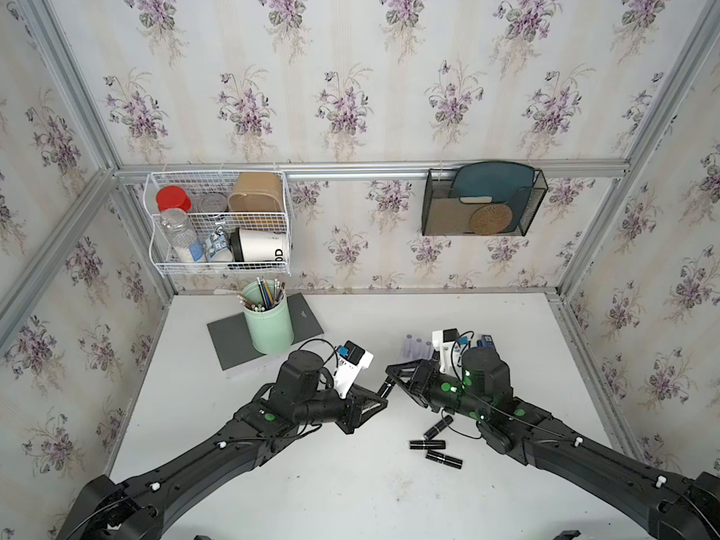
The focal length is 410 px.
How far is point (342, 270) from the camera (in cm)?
121.8
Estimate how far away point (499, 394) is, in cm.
62.0
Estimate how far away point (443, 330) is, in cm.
76.6
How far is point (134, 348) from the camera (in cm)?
108.4
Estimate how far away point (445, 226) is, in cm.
100.6
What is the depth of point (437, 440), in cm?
92.7
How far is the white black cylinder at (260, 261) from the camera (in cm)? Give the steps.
Endpoints: (234, 262), (287, 260)
Real span ~ 11.9 cm
Apparent span = sqrt((287 - 234)**2 + (262 - 260)**2) = 53 px
Depth = focal length * real span / apparent span = 410 * 11.9 / 53 = 92.1 cm
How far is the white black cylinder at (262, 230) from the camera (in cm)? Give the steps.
Endpoints: (236, 226), (287, 233)
Real span ~ 11.7 cm
Apparent span = sqrt((287 - 236)**2 + (233 - 226)**2) = 51 px
Depth = focal length * real span / apparent span = 410 * 11.7 / 51 = 94.1 cm
